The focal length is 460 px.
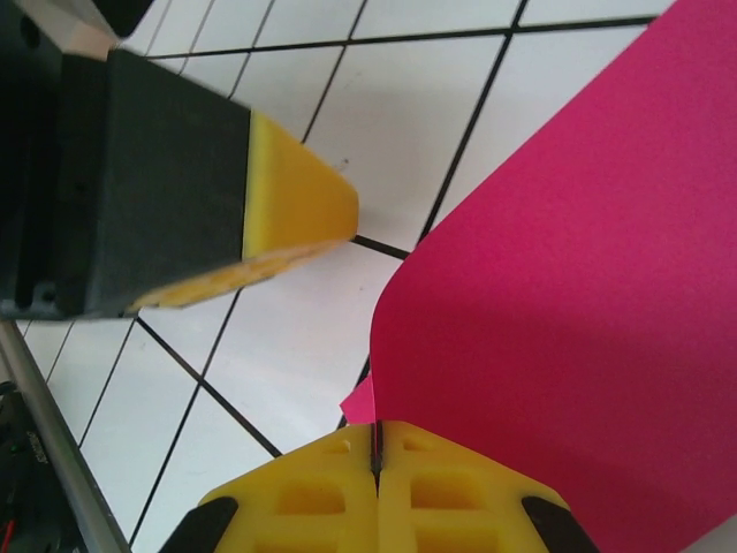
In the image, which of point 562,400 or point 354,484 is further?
point 562,400

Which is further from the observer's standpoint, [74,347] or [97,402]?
[74,347]

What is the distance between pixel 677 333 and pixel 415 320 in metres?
0.072

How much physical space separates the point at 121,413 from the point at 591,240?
0.954 feet

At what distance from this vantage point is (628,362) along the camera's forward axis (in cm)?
11.4

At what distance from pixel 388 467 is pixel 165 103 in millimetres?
90

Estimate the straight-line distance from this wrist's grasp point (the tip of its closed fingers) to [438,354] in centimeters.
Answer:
5.5

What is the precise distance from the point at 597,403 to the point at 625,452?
0.50 inches

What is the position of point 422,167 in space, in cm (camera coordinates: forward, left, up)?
(19.1, -2.3, 4.8)

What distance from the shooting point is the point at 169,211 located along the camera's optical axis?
10.1 cm

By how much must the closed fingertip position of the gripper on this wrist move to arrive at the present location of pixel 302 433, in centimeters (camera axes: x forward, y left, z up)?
(10.0, 3.0, -3.0)

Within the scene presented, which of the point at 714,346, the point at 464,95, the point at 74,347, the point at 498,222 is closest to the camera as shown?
the point at 714,346

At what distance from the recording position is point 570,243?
0.447 feet

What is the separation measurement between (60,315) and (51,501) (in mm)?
282

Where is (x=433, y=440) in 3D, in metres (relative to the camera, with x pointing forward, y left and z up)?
(0.081, -0.012, -0.028)

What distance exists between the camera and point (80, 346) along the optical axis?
35.7 centimetres

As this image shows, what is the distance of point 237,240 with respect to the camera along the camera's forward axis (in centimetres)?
10.4

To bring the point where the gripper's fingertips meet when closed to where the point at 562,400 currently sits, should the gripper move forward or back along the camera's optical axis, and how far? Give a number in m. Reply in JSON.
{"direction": "forward", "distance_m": 0.028}

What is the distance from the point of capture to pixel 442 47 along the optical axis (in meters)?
0.202

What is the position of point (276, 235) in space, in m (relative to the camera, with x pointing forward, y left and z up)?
(0.106, 0.021, 0.011)

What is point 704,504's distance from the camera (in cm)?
10.3

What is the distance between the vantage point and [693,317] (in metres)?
0.110

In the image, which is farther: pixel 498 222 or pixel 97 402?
pixel 97 402

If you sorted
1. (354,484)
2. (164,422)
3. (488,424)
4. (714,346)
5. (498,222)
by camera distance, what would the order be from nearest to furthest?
(354,484) < (714,346) < (488,424) < (498,222) < (164,422)

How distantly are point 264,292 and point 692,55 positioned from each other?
0.635ft

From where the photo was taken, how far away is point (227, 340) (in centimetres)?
24.2

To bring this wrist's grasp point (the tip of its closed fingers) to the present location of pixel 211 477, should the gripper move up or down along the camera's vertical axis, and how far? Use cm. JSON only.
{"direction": "down", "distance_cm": 6.1}
